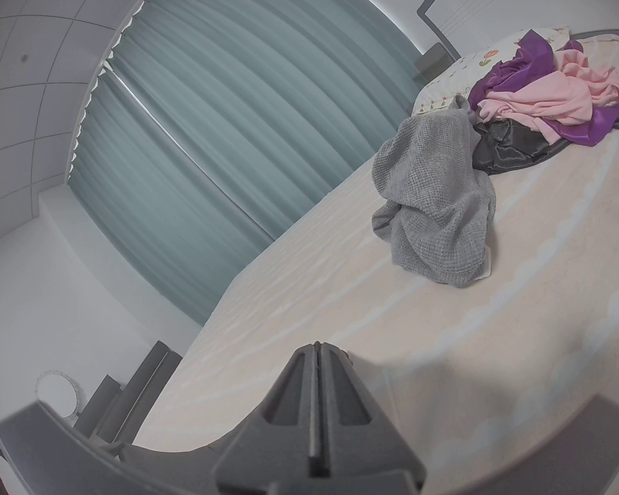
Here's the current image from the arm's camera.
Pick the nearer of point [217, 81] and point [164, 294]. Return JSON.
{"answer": "point [217, 81]"}
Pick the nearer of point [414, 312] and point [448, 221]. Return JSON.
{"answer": "point [448, 221]"}
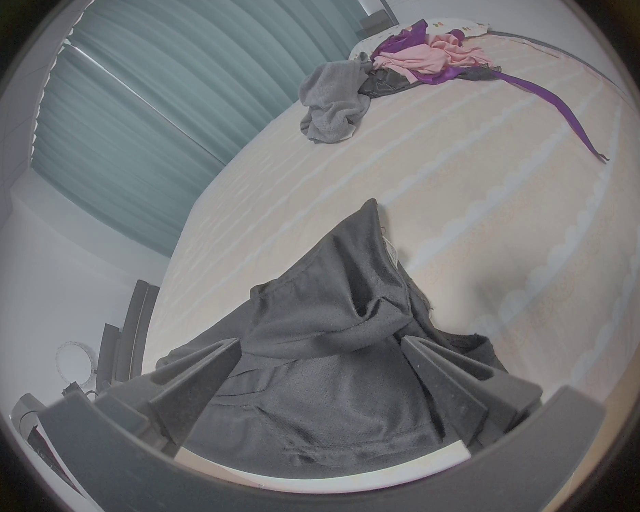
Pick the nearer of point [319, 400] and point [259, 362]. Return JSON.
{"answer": "point [319, 400]"}
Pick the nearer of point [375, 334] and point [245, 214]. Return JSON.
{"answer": "point [375, 334]"}
